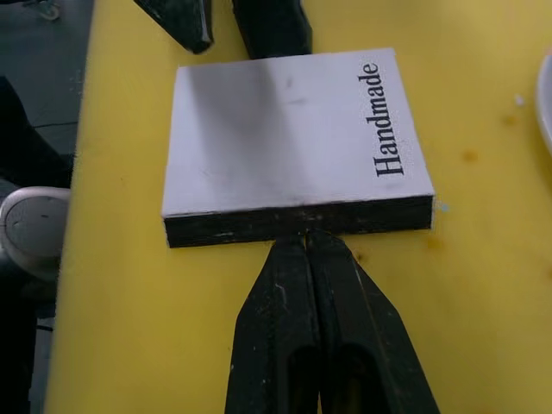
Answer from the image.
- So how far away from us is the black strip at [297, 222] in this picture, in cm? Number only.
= 10.5
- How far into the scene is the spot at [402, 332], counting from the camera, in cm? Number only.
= 6.3
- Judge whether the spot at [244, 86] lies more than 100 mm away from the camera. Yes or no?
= Yes.
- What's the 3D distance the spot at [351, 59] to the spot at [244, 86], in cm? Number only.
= 4.3
